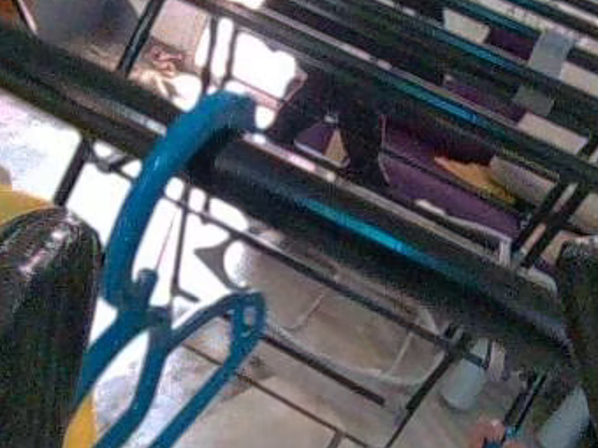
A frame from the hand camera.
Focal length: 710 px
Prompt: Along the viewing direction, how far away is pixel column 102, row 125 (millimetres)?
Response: Around 203 mm.

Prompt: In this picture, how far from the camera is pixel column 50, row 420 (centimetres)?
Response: Around 8.1 cm.

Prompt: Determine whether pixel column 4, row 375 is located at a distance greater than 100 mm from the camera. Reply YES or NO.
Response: NO.

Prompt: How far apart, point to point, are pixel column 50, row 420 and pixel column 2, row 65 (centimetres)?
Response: Around 15.2 cm.

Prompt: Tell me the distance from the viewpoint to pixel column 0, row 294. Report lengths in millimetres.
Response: Around 71 mm.

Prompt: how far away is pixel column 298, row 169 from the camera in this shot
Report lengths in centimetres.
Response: Around 18.8 cm.

